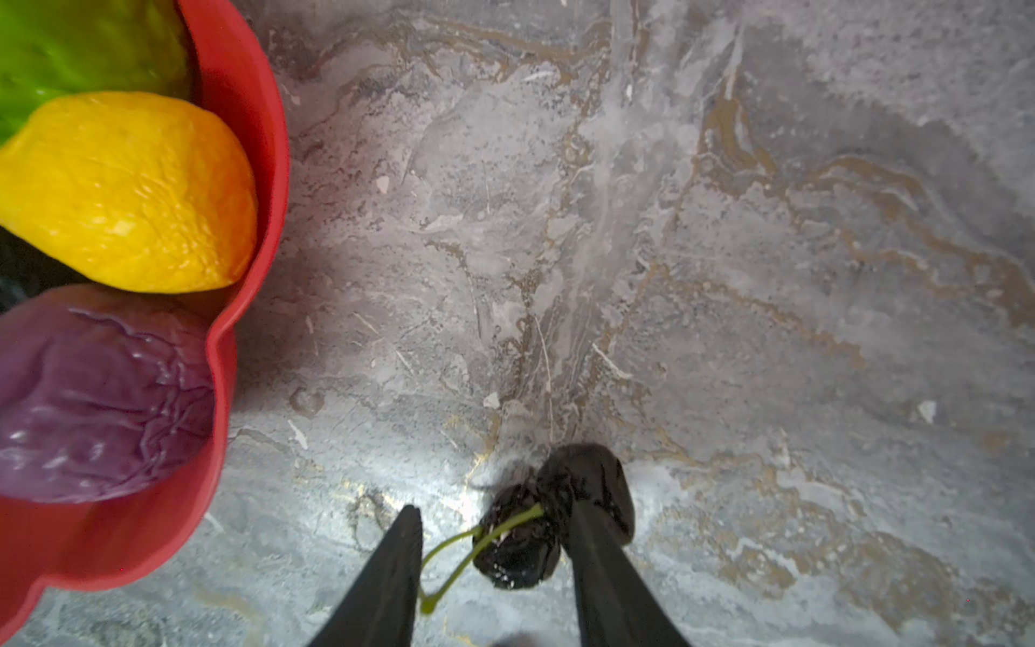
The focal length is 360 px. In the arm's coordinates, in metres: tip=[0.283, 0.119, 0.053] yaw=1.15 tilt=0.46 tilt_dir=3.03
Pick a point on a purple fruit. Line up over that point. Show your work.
Purple fruit: pixel (105, 378)
Where the gripper would land: (505, 458)
Error right in the picture ≈ -0.096 m
Error up in the picture ≈ 0.036 m
Picture right, in the arm's axes = (cos(yaw), sin(yaw)) = (cos(1.15), sin(1.15)) = (0.408, 0.913)
Picture up, in the arm's axes = (-sin(yaw), cos(yaw)) = (-0.913, 0.408)
Move = error right × picture right + error up × picture up = -0.096 × (0.408, 0.913) + 0.036 × (-0.913, 0.408) = (-0.072, -0.073) m
Goal = tip + move = (0.283, 0.119) + (-0.072, -0.073) = (0.211, 0.046) m
Length of the move = √((-0.072)² + (-0.073)²) = 0.103 m
Lined up before the move (within 0.02 m)? 0.103 ≥ 0.02, so no
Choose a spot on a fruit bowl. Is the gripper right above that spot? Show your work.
Fruit bowl: pixel (84, 546)
Where the gripper would land: (505, 458)
Error right in the picture ≈ -0.119 m
Error up in the picture ≈ -0.013 m
Picture right, in the arm's axes = (cos(yaw), sin(yaw)) = (cos(1.15), sin(1.15)) = (0.408, 0.913)
Picture up, in the arm's axes = (-sin(yaw), cos(yaw)) = (-0.913, 0.408)
Move = error right × picture right + error up × picture up = -0.119 × (0.408, 0.913) + (-0.013) × (-0.913, 0.408) = (-0.037, -0.114) m
Goal = tip + move = (0.283, 0.119) + (-0.037, -0.114) = (0.246, 0.005) m
Length of the move = √((-0.037)² + (-0.114)²) = 0.120 m
Lined up (within 0.02 m)? 0.120 ≥ 0.02, so no
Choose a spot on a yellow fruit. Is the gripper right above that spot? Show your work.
Yellow fruit: pixel (127, 183)
Where the gripper would land: (505, 458)
Error right in the picture ≈ -0.082 m
Error up in the picture ≈ 0.081 m
Picture right, in the arm's axes = (cos(yaw), sin(yaw)) = (cos(1.15), sin(1.15)) = (0.408, 0.913)
Picture up, in the arm's axes = (-sin(yaw), cos(yaw)) = (-0.913, 0.408)
Move = error right × picture right + error up × picture up = -0.082 × (0.408, 0.913) + 0.081 × (-0.913, 0.408) = (-0.107, -0.042) m
Goal = tip + move = (0.283, 0.119) + (-0.107, -0.042) = (0.176, 0.077) m
Length of the move = √((-0.107)² + (-0.042)²) = 0.115 m
Lined up (within 0.02 m)? 0.115 ≥ 0.02, so no
